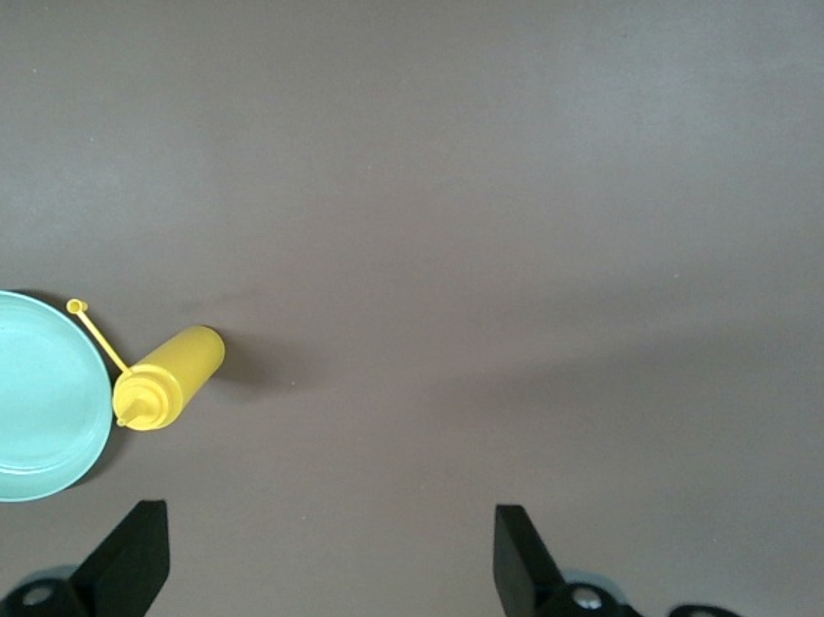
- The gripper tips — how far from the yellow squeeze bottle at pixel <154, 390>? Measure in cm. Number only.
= 25.5
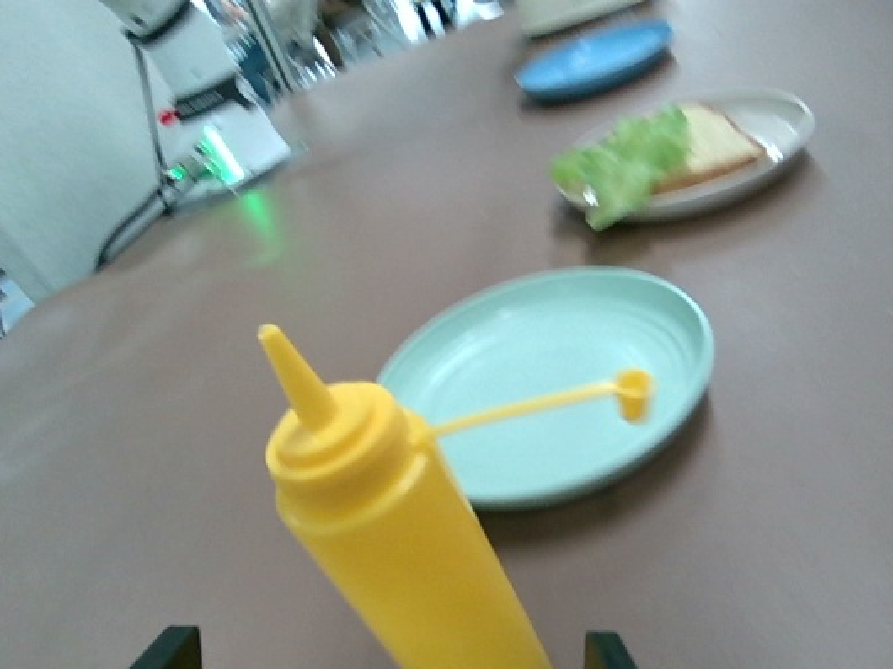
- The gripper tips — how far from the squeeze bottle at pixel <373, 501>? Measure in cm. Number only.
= 3.7
